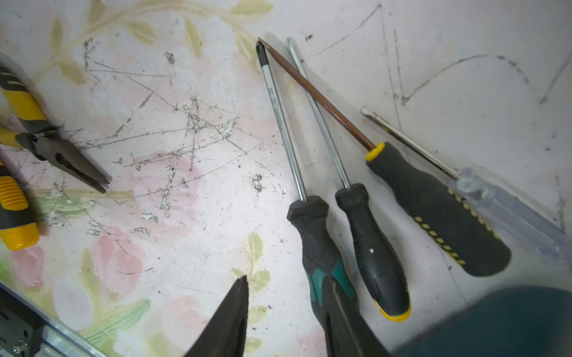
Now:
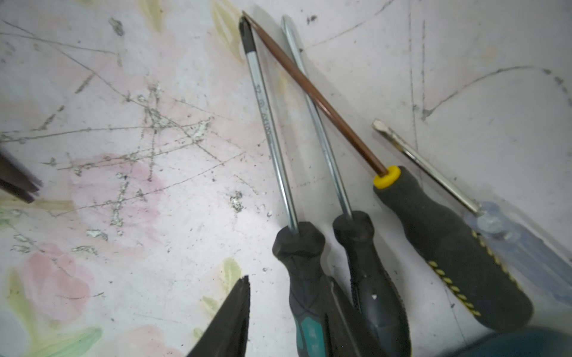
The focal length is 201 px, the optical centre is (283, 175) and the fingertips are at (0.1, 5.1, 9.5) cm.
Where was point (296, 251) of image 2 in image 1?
[304, 212]
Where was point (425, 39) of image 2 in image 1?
[398, 42]
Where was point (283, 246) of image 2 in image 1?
[294, 210]
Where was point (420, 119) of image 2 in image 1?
[401, 104]
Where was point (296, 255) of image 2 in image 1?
[305, 215]
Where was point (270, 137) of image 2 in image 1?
[281, 127]
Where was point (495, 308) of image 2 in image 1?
[475, 254]
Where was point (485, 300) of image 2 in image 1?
[466, 247]
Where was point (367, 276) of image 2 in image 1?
[364, 233]
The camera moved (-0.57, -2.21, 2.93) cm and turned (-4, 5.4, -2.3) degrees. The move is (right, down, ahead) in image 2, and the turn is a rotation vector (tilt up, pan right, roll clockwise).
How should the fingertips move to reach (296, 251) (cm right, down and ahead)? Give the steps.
Same point in image 1: (304, 212)
Lens distortion: small
With the camera's turn undone = (304, 212) rotated by (4, -5.4, 2.3) degrees = (284, 198)
Disparity in y = 198 − 251 = -53 px
Pixels from centre = 198 − 175 = 23 px
Depth = (focal length × move down − pixels from centre × move ahead) ÷ disparity = (201 × (-2.21) − 23 × 2.93) ÷ (-53) = (-444.21 − 67.39) ÷ (-53) = -511.6 ÷ (-53) = 9.7 cm
Right of the camera ≈ 0.6 cm
Down from the camera ≈ 3.4 cm
From the fingertips = (right, down, depth) − fingertips = (0.6, 3.4, 9.7) − (0.1, 5.1, 9.5) = (0.5, -1.7, 0.2) cm
Between the fingers? maybe
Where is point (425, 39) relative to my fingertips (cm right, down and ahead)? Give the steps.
Same point in image 1: (398, 42)
Lens distortion: small
With the camera's turn undone = (398, 42) rotated by (4, -5.4, 2.3) degrees = (384, 33)
Disparity in x = 384 − 425 = -41 px
Pixels from centre = 384 − 283 = 101 px
Depth = (focal length × move right − pixels from centre × move ahead) ÷ disparity = (201 × (-0.57) − 101 × 2.93) ÷ (-41) = (-114.57 − 295.93) ÷ (-41) = -410.5 ÷ (-41) = 10.0 cm
Right of the camera ≈ 7.1 cm
Down from the camera ≈ -6.3 cm
From the fingertips = (right, down, depth) − fingertips = (7.1, -6.3, 10.0) − (0.1, 5.1, 9.5) = (7.0, -11.4, 0.5) cm
Between the fingers? no
